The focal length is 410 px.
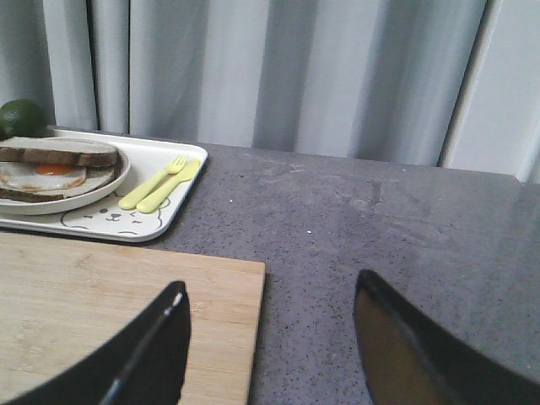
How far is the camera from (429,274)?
1.482ft

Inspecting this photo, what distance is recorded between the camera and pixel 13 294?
35.3cm

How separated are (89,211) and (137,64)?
0.300m

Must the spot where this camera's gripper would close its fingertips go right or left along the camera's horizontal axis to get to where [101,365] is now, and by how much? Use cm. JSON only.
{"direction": "left", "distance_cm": 3.2}

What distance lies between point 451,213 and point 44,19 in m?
0.692

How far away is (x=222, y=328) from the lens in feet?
1.118

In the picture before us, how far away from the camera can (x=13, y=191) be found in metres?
0.484

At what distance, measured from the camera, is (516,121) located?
66.8 centimetres

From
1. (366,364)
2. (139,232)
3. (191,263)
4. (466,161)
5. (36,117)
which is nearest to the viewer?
(366,364)

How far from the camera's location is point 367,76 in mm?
673

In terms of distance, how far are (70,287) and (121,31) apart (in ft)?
1.499

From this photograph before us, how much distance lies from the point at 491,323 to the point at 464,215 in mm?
211

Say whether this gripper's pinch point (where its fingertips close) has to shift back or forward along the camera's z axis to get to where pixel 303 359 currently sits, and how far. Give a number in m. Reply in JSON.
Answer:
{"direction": "forward", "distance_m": 0.223}

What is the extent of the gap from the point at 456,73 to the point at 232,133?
1.246 feet

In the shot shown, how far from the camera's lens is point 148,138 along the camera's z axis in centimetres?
72.9

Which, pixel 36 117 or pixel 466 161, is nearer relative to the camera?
pixel 36 117

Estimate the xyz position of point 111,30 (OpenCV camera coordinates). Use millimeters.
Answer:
(-247, -257, 664)

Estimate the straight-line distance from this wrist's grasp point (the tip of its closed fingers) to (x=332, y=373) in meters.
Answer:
0.245

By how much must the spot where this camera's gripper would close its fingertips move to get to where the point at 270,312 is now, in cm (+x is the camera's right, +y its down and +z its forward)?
(0.0, 7.8, 26.5)

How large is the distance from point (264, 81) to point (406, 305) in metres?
0.639

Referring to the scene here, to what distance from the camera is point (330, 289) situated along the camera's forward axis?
41.7cm

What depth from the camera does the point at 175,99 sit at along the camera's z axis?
74.4cm

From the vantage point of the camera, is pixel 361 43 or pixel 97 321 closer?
pixel 97 321

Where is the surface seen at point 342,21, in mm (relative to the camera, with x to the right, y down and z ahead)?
(117, -265, 646)

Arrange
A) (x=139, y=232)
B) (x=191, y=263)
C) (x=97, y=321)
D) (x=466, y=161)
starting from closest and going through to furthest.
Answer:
(x=97, y=321), (x=191, y=263), (x=139, y=232), (x=466, y=161)

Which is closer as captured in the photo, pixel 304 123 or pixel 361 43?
pixel 361 43

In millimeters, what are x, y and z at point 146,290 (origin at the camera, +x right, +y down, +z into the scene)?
(-107, 87, 371)
